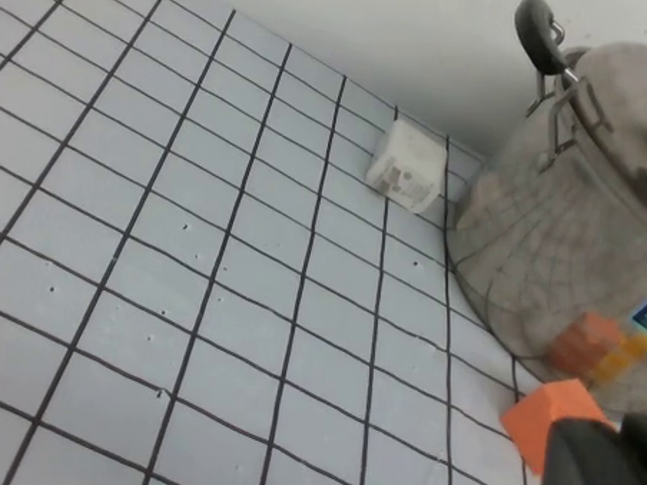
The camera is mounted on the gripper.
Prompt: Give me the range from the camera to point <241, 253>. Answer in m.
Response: Approximately 0.458 metres

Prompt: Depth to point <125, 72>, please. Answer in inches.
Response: Approximately 20.3 inches

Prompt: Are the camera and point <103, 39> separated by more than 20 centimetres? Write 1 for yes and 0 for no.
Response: 1

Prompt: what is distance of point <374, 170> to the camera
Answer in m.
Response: Approximately 0.576 metres

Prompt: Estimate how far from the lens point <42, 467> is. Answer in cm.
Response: Approximately 31.2 centimetres

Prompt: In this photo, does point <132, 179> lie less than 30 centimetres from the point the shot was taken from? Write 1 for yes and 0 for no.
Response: 0

